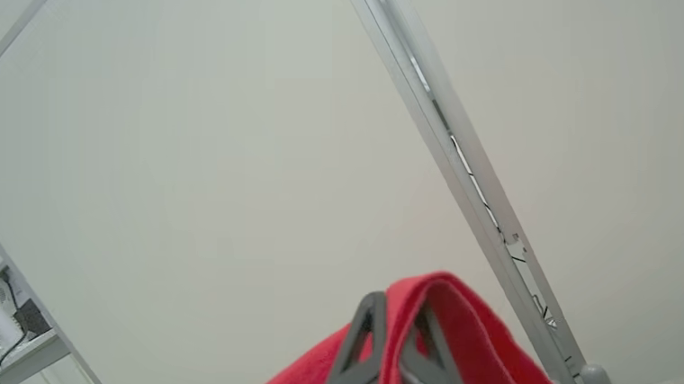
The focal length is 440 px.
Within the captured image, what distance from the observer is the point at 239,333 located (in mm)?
875

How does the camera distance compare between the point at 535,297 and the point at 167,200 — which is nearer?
the point at 535,297

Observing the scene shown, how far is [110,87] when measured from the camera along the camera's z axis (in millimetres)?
850

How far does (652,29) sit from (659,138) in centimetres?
14.0

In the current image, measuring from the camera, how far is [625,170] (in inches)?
23.52

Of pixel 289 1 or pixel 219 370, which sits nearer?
pixel 289 1

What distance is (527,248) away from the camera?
664mm

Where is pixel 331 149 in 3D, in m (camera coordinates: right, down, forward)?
(-0.016, -0.066, 0.745)

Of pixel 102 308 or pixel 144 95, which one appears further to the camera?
pixel 102 308

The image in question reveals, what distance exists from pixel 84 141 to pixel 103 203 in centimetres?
11.8

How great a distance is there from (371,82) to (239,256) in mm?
393

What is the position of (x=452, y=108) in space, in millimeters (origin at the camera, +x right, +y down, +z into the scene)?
(163, -123, 675)

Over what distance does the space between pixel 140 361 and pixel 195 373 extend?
5.45 inches

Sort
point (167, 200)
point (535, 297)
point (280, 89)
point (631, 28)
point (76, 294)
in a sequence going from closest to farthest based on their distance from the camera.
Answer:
point (631, 28), point (535, 297), point (280, 89), point (167, 200), point (76, 294)

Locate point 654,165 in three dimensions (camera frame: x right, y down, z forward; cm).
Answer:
(43.0, -3.9, 58.2)

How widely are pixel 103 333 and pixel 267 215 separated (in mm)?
515

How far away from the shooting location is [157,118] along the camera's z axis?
0.83m

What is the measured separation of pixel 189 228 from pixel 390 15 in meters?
0.52

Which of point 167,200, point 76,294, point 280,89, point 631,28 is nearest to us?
point 631,28

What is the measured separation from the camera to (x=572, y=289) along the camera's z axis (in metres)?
0.65

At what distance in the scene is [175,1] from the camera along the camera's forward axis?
77.0cm

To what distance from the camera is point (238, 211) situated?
2.704 ft

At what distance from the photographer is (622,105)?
0.59m
